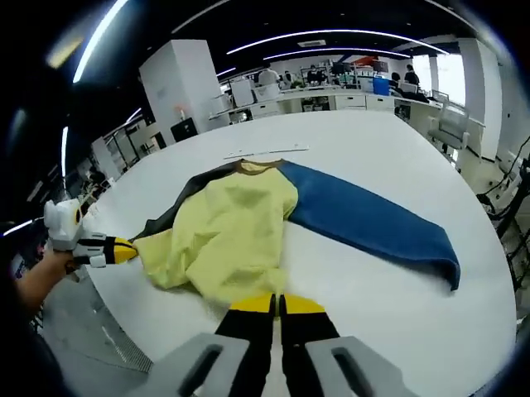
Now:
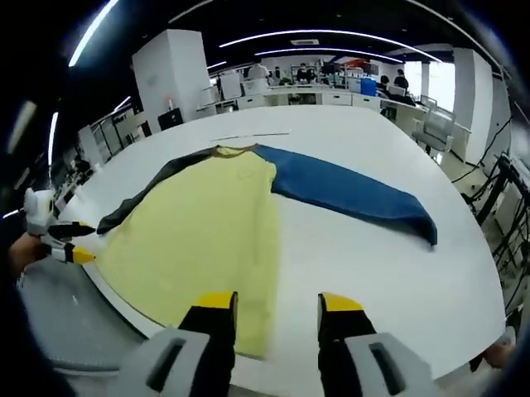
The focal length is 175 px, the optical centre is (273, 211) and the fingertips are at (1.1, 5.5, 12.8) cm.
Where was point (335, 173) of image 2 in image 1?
[359, 197]
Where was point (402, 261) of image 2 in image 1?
[421, 310]
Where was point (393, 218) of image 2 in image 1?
[418, 260]
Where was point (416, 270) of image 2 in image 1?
[433, 317]
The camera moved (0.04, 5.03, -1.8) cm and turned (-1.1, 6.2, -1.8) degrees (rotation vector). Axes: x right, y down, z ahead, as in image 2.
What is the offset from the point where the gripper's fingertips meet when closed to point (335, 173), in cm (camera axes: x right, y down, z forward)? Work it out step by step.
Same point in image 1: (359, 197)
Lens distortion: too large to triangulate
Depth: about 30.4 cm
Right of the camera: about 11.5 cm
Down from the camera: about -7.1 cm
From the fingertips = (right, down, depth) - fingertips = (11.5, -7.1, 30.4) - (1.1, 5.5, 12.8) = (10.4, -12.6, 17.6) cm
Between the fingers? no
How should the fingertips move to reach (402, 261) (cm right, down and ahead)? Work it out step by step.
Same point in image 1: (421, 310)
Lens distortion: too large to triangulate
Depth: about 16.0 cm
Right of the camera: about 15.2 cm
Down from the camera: about 6.0 cm
From the fingertips = (right, down, depth) - fingertips = (15.2, 6.0, 16.0) - (1.1, 5.5, 12.8) = (14.1, 0.5, 3.2) cm
Between the fingers? no
